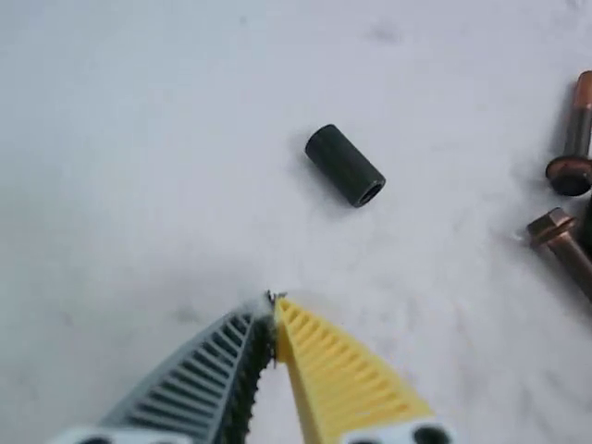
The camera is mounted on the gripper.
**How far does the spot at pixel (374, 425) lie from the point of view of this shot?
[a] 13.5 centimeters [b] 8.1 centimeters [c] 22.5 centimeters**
b

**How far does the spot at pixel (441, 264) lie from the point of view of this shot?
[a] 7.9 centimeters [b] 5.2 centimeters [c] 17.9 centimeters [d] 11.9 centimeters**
c

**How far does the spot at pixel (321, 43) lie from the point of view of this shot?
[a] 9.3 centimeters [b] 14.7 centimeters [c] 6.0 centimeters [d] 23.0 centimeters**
d

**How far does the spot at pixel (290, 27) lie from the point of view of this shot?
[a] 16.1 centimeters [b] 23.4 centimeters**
b

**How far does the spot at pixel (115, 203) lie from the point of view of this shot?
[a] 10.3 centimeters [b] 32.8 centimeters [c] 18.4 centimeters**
c

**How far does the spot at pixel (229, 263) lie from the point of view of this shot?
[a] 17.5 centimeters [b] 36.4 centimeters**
a

